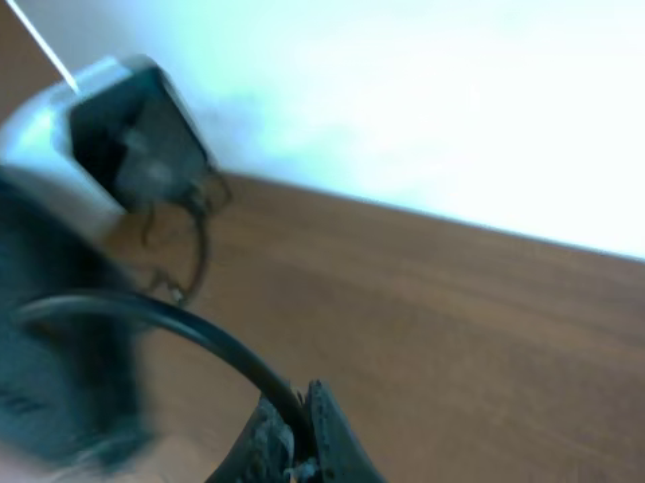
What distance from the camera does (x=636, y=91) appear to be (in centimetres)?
39.6

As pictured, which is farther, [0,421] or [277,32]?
[277,32]

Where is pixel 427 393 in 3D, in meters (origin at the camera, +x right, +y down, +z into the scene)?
(0.116, 0.168, 0.484)

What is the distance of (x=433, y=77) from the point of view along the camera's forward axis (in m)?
0.486

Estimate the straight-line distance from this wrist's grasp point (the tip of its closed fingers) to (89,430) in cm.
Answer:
5.5

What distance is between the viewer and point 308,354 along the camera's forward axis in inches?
21.72

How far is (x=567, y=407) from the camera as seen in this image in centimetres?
44.3

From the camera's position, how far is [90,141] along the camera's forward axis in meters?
0.154

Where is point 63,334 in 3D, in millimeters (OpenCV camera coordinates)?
(-71, 26, 116)

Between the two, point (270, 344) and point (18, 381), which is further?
point (270, 344)

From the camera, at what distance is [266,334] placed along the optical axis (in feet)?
1.924

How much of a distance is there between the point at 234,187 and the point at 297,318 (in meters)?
0.341

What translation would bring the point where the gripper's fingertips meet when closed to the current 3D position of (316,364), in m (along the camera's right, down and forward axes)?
(-0.003, 0.117, 0.446)

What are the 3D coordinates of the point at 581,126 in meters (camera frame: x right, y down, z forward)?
(0.259, -0.115, 0.444)

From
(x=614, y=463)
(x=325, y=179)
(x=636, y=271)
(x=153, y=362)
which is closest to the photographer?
(x=614, y=463)

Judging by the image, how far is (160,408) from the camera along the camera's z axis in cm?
55.1

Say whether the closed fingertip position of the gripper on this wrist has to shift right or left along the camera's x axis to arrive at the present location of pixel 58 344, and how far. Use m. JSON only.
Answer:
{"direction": "left", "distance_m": 0.068}

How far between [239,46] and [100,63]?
0.387 metres

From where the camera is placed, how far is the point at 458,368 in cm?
49.4

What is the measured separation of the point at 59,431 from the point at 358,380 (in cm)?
43.9

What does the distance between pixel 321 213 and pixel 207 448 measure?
383 mm

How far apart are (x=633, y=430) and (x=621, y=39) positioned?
351mm

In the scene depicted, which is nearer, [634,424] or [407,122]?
[634,424]

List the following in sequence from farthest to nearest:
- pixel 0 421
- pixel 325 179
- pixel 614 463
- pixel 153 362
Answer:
pixel 325 179 > pixel 153 362 > pixel 614 463 > pixel 0 421

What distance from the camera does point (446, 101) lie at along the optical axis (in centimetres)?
50.2

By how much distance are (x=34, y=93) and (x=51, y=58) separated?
8.4 centimetres

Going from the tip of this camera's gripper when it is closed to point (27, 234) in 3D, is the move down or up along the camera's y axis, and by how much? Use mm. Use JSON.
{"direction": "up", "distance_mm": 37}
